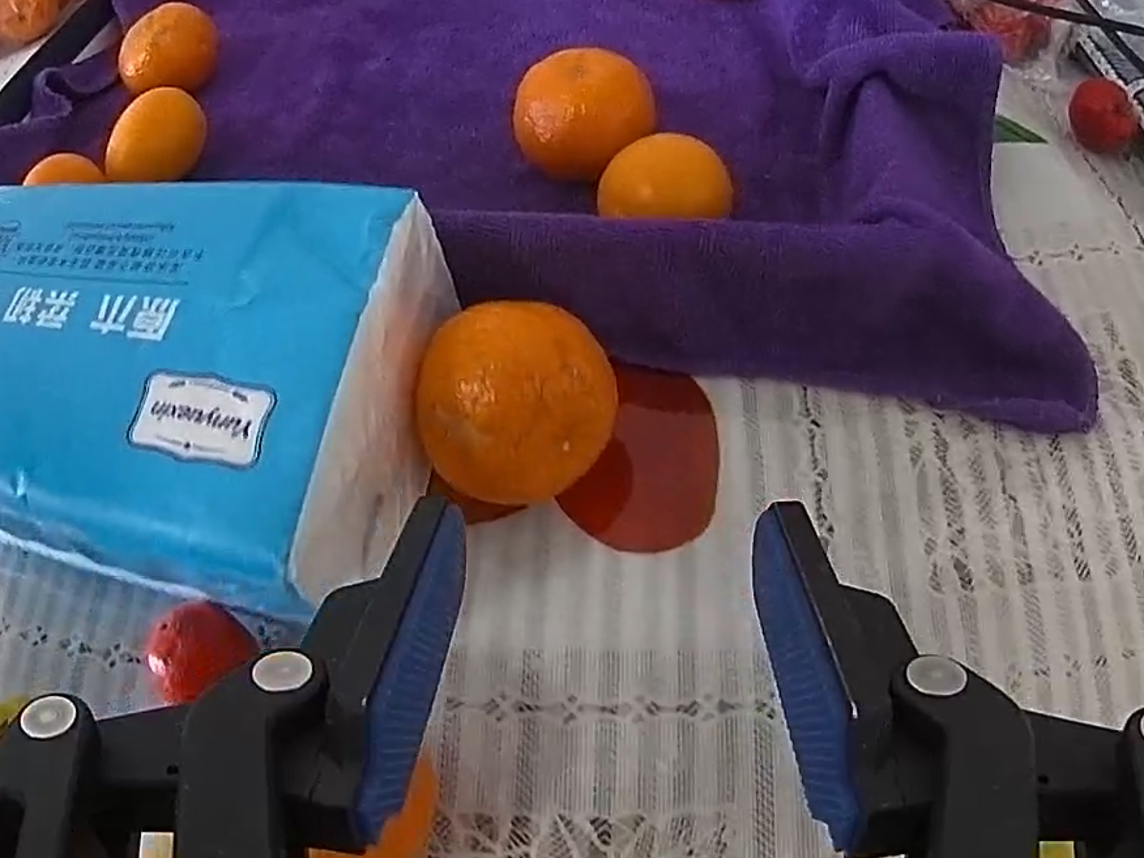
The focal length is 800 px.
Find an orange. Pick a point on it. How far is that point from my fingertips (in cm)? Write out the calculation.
Where the fingertips would meet: pixel (615, 538), depth ≈ 12.9 cm
Orange: pixel (516, 397), depth ≈ 15.4 cm
Ahead = object depth - fingertip depth = 15.4 - 12.9 = 2.5 cm
Right of the fingertips ≈ -1.9 cm
Down from the fingertips ≈ -2.1 cm
Total distance = √(ahead² + right² + down²) = √(2.5² + (-1.9)² + (-2.1)²) = 3.8 cm
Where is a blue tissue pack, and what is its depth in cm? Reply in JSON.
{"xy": [161, 385], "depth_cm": 12.9}
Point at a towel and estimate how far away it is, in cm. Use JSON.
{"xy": [385, 31], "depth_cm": 30.1}
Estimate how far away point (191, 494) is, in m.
0.119
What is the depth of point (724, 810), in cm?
13.4
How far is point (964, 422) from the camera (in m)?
0.185
